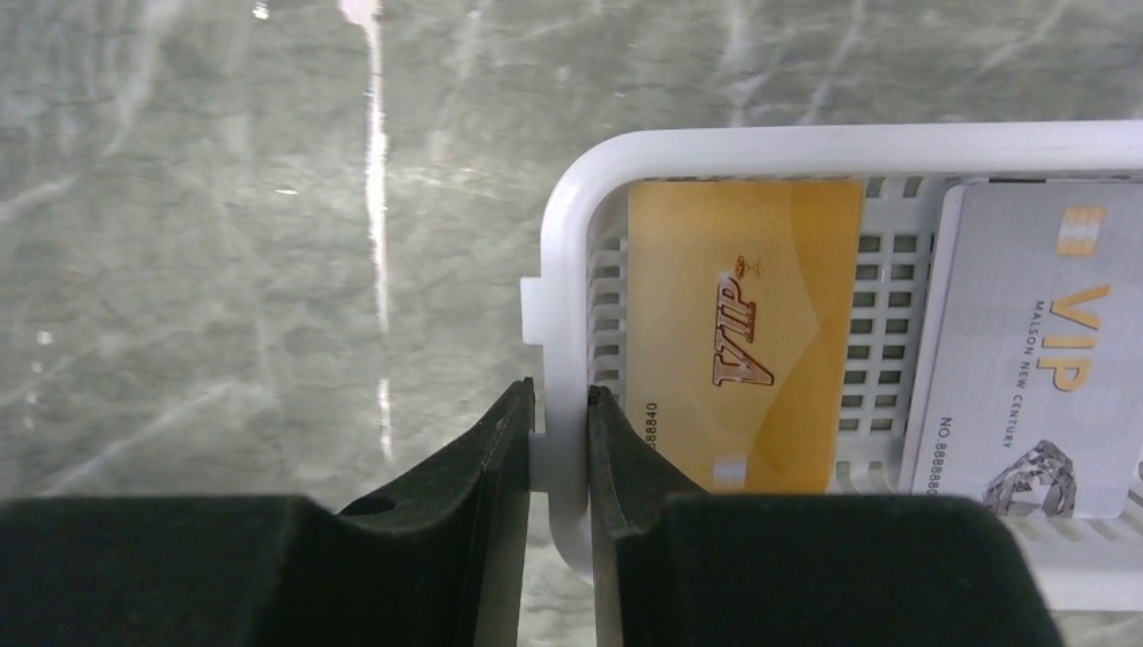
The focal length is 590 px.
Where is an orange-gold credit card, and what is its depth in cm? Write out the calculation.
Pixel: (740, 245)
Endpoints: (627, 333), (847, 337)
Apparent size = √((847 - 627)² + (337 - 333)²) = 220 px
True size ≈ 5.1 cm
Distance = focal length × true size / apparent size = 590 × 5.1 / 220 = 13.7 cm
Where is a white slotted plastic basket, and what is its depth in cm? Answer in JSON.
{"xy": [910, 161], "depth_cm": 12.0}
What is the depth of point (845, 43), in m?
0.14
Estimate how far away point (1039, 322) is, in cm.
14.2
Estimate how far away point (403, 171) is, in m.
0.15
